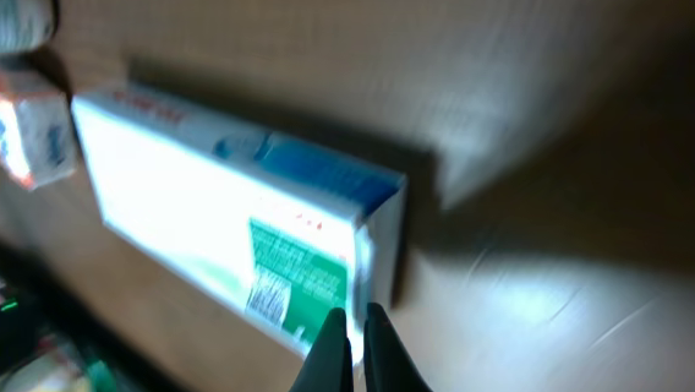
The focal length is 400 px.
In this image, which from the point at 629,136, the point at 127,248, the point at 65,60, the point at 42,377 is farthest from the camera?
the point at 42,377

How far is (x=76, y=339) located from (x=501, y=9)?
1.521ft

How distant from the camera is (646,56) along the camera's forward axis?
6.1 centimetres

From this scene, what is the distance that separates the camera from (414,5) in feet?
0.257

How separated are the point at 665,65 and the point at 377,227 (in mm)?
59

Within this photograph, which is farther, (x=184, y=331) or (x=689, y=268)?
(x=184, y=331)

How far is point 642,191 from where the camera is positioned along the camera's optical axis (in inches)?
2.74

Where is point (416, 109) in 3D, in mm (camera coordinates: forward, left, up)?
(88, -15, 19)

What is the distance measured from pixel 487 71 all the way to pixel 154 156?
97mm

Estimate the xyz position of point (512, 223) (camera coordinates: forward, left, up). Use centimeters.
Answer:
(8.6, -3.6, -0.6)

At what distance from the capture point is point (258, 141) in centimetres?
11.3

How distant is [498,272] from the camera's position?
9.4 cm

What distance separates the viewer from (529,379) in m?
0.102

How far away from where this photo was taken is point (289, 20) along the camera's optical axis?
0.319 feet

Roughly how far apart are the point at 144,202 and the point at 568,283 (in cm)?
13.0

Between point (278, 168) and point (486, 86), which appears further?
point (278, 168)

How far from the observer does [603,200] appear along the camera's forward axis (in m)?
0.074

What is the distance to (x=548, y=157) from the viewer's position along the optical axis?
3.00 inches

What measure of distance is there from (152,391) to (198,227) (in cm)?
26.7

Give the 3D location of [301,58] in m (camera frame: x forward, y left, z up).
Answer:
(0.100, 0.012, 0.035)

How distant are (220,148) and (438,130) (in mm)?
59

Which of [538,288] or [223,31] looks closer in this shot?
[538,288]

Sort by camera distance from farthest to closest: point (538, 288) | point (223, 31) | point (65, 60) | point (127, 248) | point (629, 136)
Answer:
point (127, 248), point (65, 60), point (223, 31), point (538, 288), point (629, 136)
